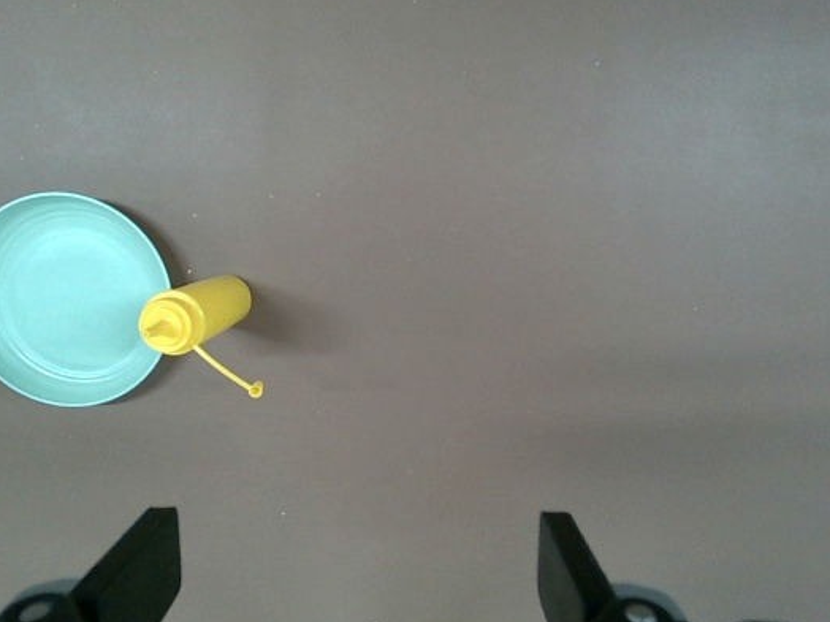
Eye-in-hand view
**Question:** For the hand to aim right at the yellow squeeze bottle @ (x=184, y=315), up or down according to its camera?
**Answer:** Up, as the camera sees it.

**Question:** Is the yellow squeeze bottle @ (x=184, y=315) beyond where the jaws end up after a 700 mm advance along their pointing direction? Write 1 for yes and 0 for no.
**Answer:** 0

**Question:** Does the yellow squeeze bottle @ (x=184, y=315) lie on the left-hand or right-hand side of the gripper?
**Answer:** Easy: left.

